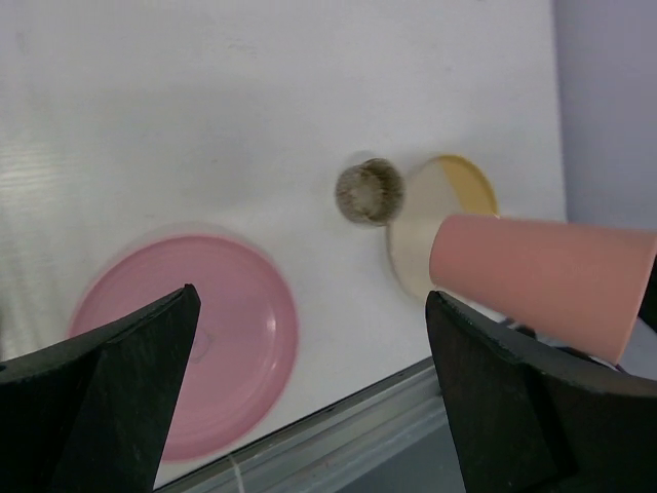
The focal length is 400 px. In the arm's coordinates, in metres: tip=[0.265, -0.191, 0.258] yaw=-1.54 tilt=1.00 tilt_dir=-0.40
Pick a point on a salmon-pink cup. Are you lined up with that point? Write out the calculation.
Salmon-pink cup: pixel (571, 281)
Spot straight below the gripper: (172, 265)
Error right in the image ~ 0.173 m
Error up in the image ~ -0.001 m
Image right, in the arm's axes = (cos(yaw), sin(yaw)) = (cos(-1.54), sin(-1.54)) = (0.031, -1.000)
Image up, in the arm's axes = (-sin(yaw), cos(yaw)) = (1.000, 0.031)
Move = error right * image right + error up * image up = 0.173 * (0.031, -1.000) + (-0.001) * (1.000, 0.031) = (0.004, -0.173) m
Target = tip + move = (0.265, -0.191) + (0.004, -0.173) = (0.269, -0.364) m
Distance to move = sqrt(0.004**2 + (-0.173)**2) = 0.173 m
Lined up (within 0.02 m)? 0.173 >= 0.02, so no
